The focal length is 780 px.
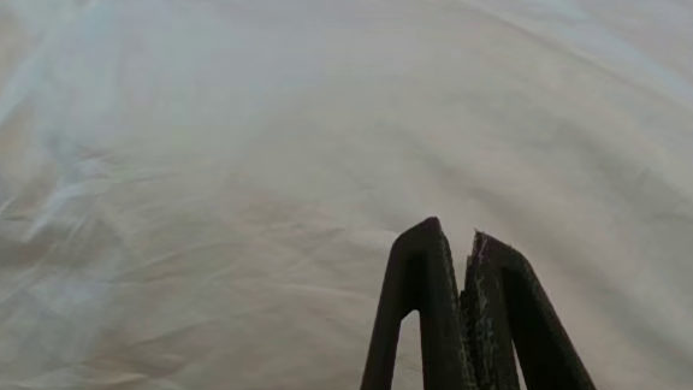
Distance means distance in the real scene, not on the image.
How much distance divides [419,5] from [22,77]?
215 mm

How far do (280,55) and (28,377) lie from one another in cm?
21.0

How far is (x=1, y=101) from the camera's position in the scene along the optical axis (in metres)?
0.41

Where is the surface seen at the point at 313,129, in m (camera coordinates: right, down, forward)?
(-0.016, -0.031, 0.393)

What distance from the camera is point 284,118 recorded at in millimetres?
396

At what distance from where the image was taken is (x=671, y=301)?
0.37 m

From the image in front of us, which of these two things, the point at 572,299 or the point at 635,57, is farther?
the point at 635,57

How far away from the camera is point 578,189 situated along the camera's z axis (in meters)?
0.38

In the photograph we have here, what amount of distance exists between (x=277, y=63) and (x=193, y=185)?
0.08 metres

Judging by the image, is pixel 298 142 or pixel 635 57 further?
pixel 635 57

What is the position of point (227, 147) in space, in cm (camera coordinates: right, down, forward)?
(-5.7, -2.2, 39.0)

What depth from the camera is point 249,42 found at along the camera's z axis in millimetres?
430

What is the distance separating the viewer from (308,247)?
380mm

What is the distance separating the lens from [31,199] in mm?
395

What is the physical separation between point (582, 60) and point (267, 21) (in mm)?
172

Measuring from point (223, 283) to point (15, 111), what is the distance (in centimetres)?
13.5

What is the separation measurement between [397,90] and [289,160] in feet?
0.22

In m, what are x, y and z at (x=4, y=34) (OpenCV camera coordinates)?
(-0.181, -0.083, 0.441)

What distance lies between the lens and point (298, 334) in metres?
0.38

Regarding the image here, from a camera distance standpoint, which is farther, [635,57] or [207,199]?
[635,57]

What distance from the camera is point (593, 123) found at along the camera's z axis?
15.40 inches
